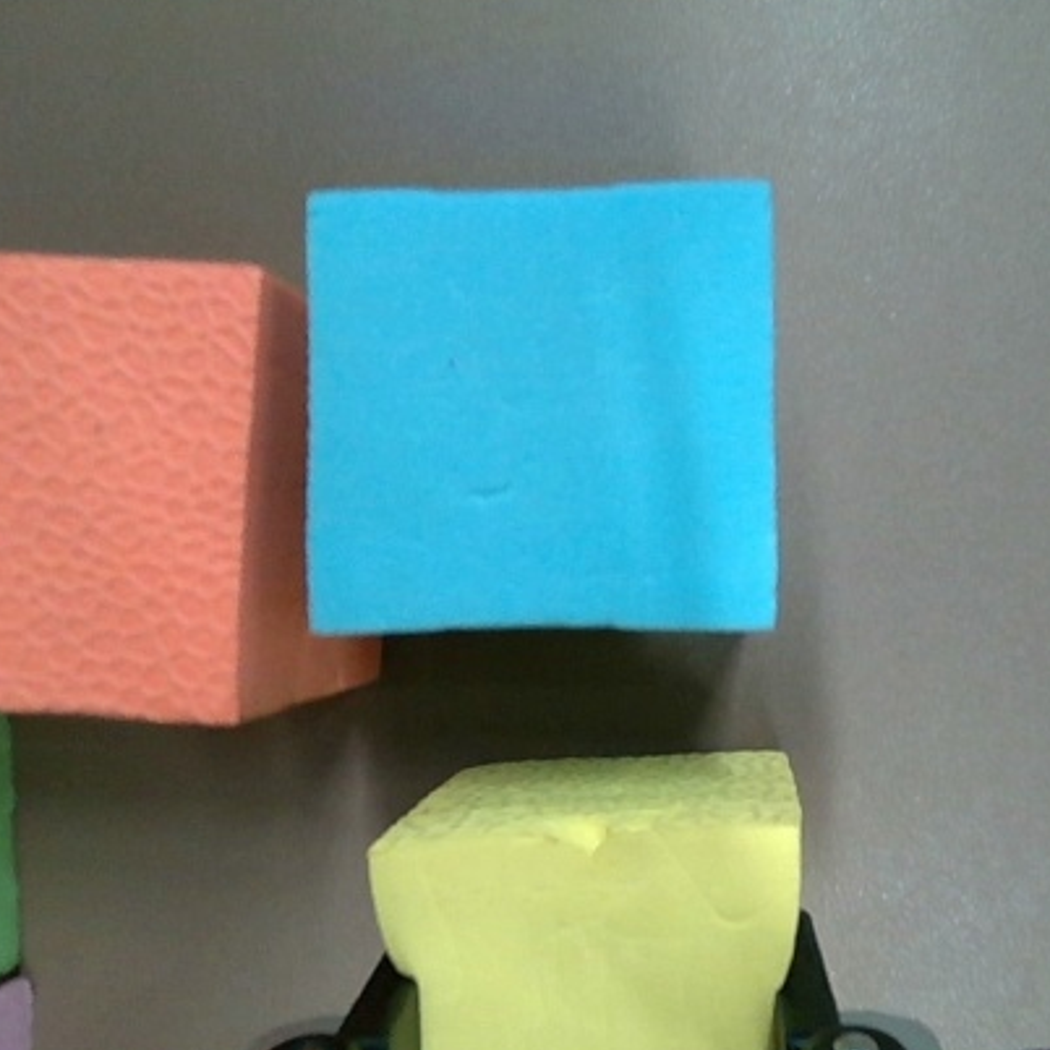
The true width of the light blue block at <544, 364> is 6cm.
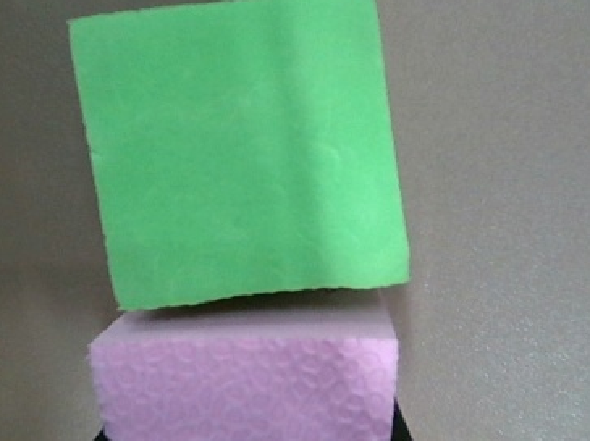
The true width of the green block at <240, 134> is 6cm.
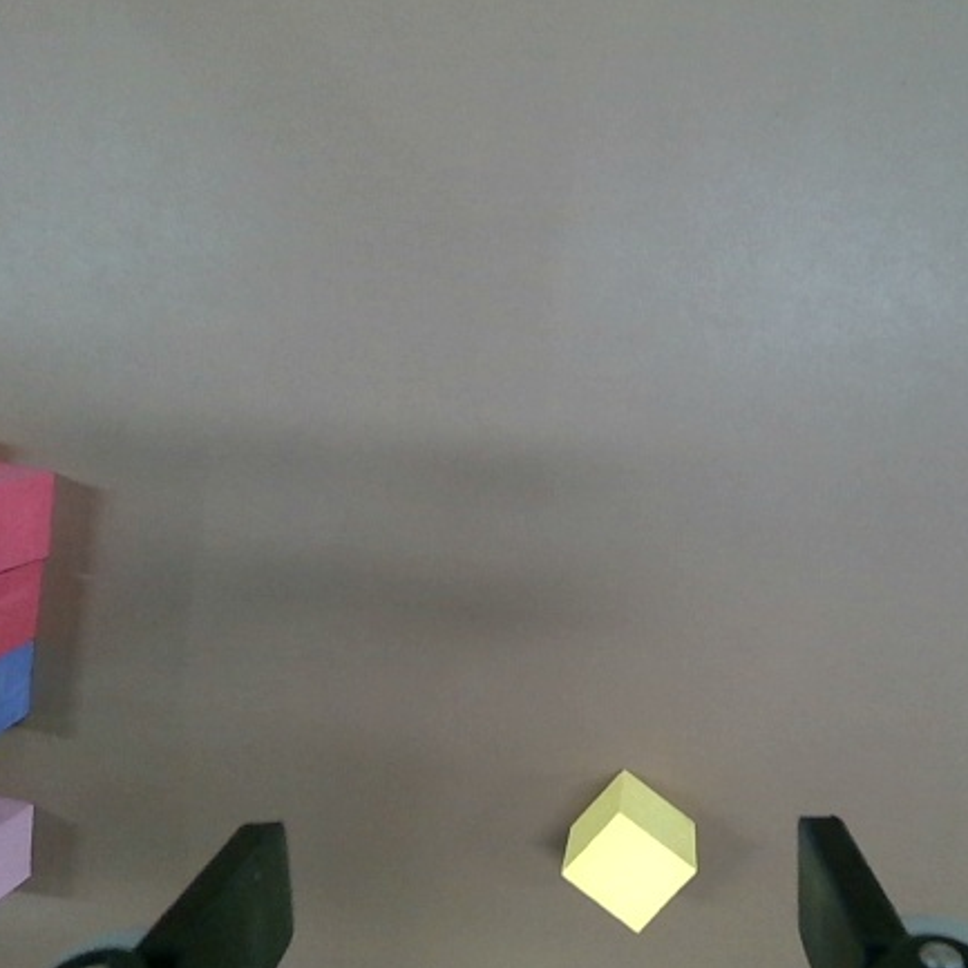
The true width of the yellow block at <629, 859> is 8cm.
